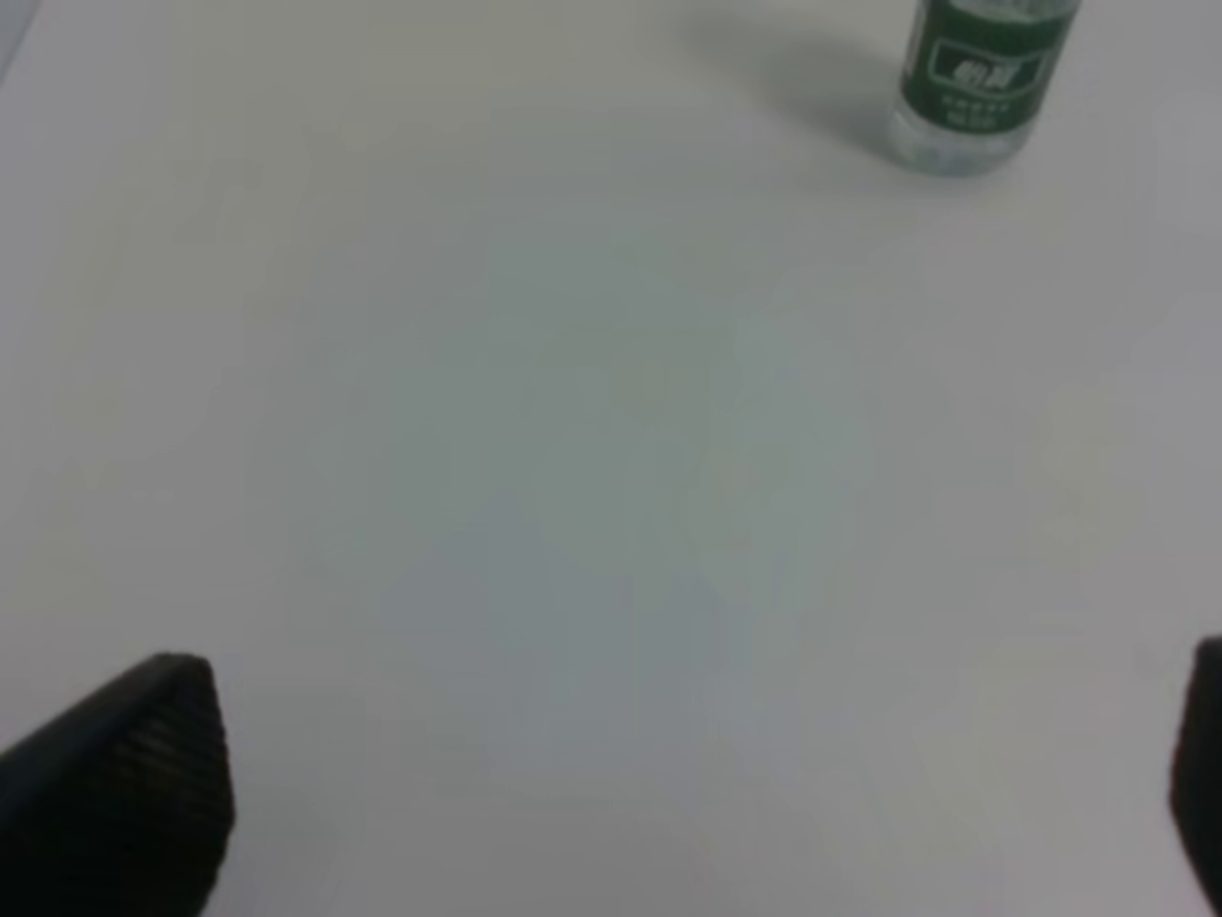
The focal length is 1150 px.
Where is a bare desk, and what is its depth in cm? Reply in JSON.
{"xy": [480, 383], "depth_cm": 41.5}
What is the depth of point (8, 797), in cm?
8.8
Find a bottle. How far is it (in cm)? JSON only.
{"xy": [974, 79], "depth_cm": 41.7}
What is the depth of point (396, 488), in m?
0.385
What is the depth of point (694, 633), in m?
0.355
